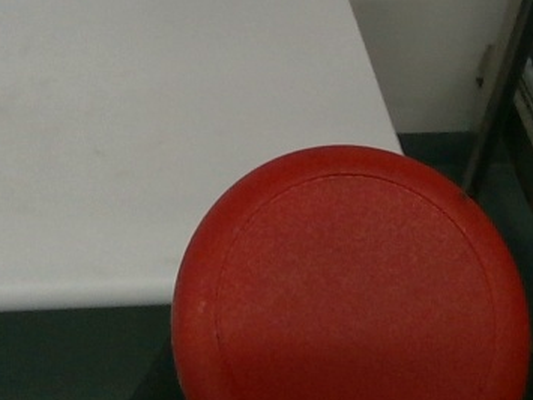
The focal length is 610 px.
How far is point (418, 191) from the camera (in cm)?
6.7
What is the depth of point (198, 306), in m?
0.06
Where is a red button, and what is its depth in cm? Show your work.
Location: (352, 337)
Opposite edges: (173, 313), (526, 313)
Apparent size = 526 - 173 = 353 px
True size ≈ 3.7 cm
Depth = focal length × true size / apparent size = 610 × 3.7 / 353 = 6.4 cm
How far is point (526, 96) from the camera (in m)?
1.22
